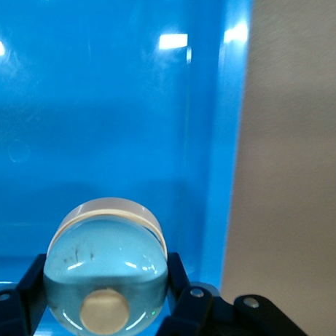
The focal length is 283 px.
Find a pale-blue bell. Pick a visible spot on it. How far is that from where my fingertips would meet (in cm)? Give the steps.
Where the fingertips would meet: at (107, 265), depth: about 16.4 cm
Pale-blue bell: at (108, 266), depth: about 11.4 cm
Forward = object depth - fingertip depth = 11.4 - 16.4 = -5.0 cm
Right of the fingertips: about 0.4 cm
Down from the fingertips: about -1.7 cm
Straight-line distance = sqrt(forward^2 + right^2 + down^2) = sqrt((-5.0)^2 + 0.4^2 + (-1.7)^2) = 5.3 cm
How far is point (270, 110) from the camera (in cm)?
18.6
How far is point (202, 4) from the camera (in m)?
0.164
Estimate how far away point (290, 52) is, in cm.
17.6
